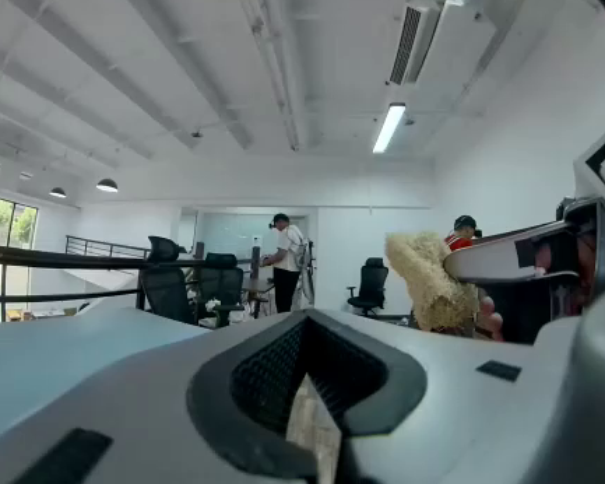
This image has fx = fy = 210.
A string stretched from the sponge seen at (428,277) to the spot at (222,62) would measure 3.30 metres.
Seen from the camera, the spot at (391,56) lies at a depth of 1.98 metres.
The image puts the sponge seen at (428,277) at a depth of 0.19 metres.
For the spot at (222,62) versus the spot at (147,148), the deeper object is the spot at (147,148).
The scene depth at the spot at (412,167) is 4.20 metres.
Along the viewing axis, the spot at (84,140) lies beyond the spot at (400,118) by 0.59 metres.
Relative to the camera, the spot at (157,91) sits at a depth of 2.44 metres.
Going straight from the spot at (400,118) to the spot at (157,91) covers 3.86 metres.
